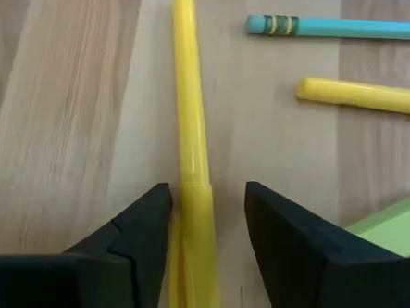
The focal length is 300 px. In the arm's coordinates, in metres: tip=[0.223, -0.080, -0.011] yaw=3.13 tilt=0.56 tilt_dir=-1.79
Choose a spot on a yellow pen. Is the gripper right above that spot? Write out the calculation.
Yellow pen: at (189, 113)
Where the gripper would land: (205, 196)
Offset right in the picture ≈ -0.005 m
Offset up in the picture ≈ 0.031 m
Picture right, in the arm's axes = (cos(yaw), sin(yaw)) = (cos(3.13), sin(3.13)) = (-1.000, 0.012)
Picture up, in the arm's axes = (-sin(yaw), cos(yaw)) = (-0.012, -1.000)
Move = offset right · picture right + offset up · picture up = -0.005 · (-1.000, 0.012) + 0.031 · (-0.012, -1.000) = (0.005, -0.031) m
Target = tip + move = (0.223, -0.080) + (0.005, -0.031) = (0.228, -0.111) m
Length of the move = √(0.005² + (-0.031)²) = 0.031 m
Lined up (within 0.02 m)? 0.031 ≥ 0.02, so no
